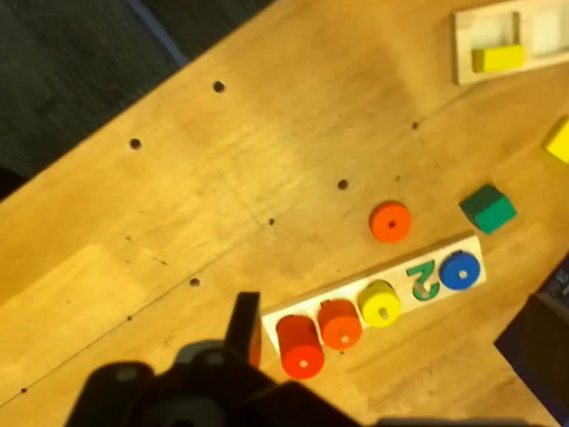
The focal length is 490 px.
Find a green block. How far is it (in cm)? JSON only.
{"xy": [490, 210], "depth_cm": 42.4}
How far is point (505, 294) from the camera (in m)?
0.501
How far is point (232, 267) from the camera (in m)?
0.448
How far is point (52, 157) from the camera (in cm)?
126.3
